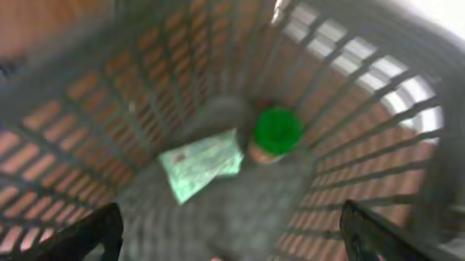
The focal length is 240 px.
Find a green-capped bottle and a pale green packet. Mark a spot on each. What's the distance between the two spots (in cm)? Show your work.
Green-capped bottle: pixel (277, 130), depth ≈ 35.7 cm
Pale green packet: pixel (202, 163), depth ≈ 36.0 cm
Gap across the image ≈ 12.4 cm
Depth gap = 36.0 - 35.7 = 0.3 cm
Distance = √(gap across the image² + depth gap²) = √(12.4² + 0.3²) = 12.4 cm
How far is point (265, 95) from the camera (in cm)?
40.0
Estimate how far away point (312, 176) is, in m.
0.403
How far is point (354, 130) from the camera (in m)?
0.321
